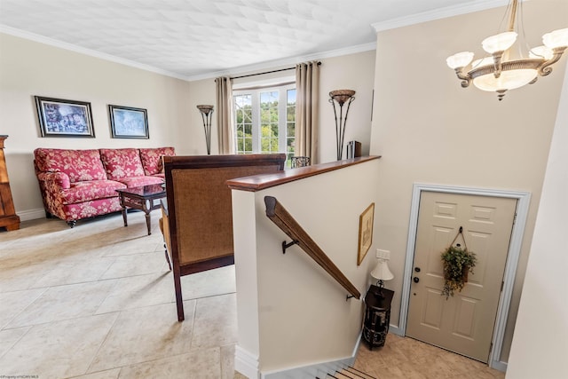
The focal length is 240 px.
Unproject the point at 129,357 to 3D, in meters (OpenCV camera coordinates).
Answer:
(-0.97, 1.05, 1.50)

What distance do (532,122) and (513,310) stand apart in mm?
2029

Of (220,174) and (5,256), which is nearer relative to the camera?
(220,174)

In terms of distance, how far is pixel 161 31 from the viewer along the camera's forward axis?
3.35m

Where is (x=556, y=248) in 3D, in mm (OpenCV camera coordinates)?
(1432, 313, 1266)

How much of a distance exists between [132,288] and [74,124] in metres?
3.64

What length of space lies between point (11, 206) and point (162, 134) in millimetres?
2777

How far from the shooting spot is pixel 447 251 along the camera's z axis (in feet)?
9.52

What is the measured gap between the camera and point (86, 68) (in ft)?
13.9

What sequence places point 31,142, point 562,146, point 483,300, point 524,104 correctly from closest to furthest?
point 562,146, point 524,104, point 483,300, point 31,142

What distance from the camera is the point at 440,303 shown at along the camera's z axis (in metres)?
3.08

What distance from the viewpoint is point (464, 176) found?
2.71 m

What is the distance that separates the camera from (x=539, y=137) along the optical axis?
2.37 m

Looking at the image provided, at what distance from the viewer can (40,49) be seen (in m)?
3.73

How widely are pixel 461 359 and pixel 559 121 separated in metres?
2.98

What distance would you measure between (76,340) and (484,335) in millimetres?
4067

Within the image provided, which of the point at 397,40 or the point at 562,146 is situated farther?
the point at 397,40

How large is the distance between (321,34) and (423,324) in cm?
415

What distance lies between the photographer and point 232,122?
5184mm

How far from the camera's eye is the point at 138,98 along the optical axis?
4.97 metres

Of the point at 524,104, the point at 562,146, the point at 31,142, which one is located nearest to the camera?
the point at 562,146

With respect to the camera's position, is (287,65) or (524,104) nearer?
(524,104)

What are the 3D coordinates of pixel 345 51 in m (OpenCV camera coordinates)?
(0.97, -2.18, 3.78)
